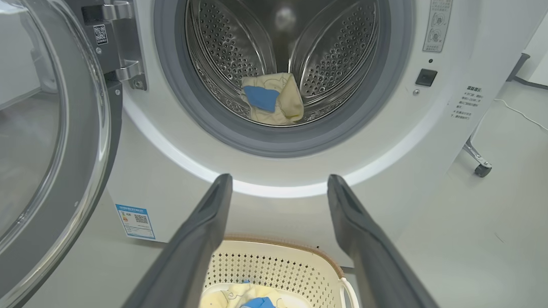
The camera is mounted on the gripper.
1. Find the depth of the white washing machine located at <437, 135>. Round it.
0.36m, roughly.
2. Find the real distance, not the image one, between the castor leg located at <482, 169> and the point at <426, 226>. Round it.
Straight line: 0.46m.
3. Less than 0.8m from the camera: is that where the basket located at <279, 268> is? Reply YES or NO.
YES
